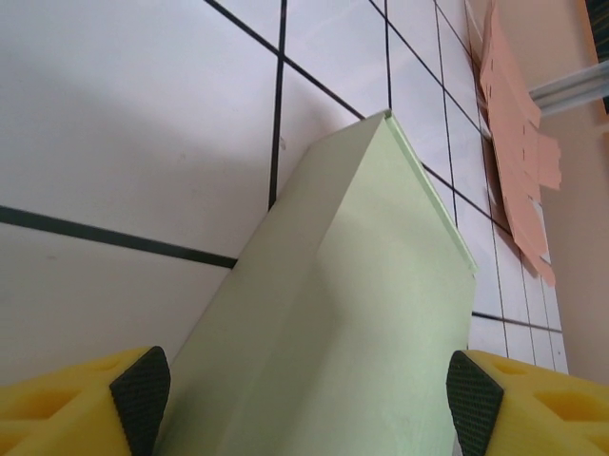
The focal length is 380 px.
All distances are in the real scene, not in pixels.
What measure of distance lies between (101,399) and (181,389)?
0.118 feet

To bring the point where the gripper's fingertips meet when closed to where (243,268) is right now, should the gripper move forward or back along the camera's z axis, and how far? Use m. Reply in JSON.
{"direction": "forward", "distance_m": 0.034}

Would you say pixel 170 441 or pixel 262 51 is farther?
pixel 262 51

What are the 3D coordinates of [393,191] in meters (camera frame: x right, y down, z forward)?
(0.037, -0.016, 0.155)

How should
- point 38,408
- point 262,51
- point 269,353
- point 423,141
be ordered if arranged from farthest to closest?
point 423,141 → point 262,51 → point 269,353 → point 38,408

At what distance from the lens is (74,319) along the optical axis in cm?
9.3

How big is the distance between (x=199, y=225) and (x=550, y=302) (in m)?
0.570

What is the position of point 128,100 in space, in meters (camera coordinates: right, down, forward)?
(-0.053, -0.039, 0.113)

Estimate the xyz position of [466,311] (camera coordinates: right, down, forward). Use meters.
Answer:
(0.083, 0.041, 0.191)

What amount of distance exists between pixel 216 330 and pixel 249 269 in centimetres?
2.3

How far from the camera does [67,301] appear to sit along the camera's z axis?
0.302 feet

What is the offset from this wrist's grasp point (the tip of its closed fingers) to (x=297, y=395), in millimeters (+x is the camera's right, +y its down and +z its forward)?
(-3, 8, 1)

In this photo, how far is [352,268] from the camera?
0.415ft

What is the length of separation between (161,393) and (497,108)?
520mm

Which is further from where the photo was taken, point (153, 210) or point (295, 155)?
point (295, 155)

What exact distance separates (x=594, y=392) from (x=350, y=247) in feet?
0.242

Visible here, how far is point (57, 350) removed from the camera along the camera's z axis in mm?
89

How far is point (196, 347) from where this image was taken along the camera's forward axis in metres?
0.110

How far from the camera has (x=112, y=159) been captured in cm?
10.7

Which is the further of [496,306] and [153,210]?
[496,306]

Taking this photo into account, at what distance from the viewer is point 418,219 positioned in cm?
16.7

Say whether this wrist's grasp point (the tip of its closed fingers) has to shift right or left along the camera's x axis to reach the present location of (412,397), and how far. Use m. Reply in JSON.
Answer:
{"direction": "right", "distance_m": 0.040}

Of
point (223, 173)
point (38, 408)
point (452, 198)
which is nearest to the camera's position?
point (38, 408)

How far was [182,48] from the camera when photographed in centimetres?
13.2

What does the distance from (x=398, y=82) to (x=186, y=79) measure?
0.181 metres

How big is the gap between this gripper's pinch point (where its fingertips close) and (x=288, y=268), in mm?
32

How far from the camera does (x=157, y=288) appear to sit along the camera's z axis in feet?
0.361
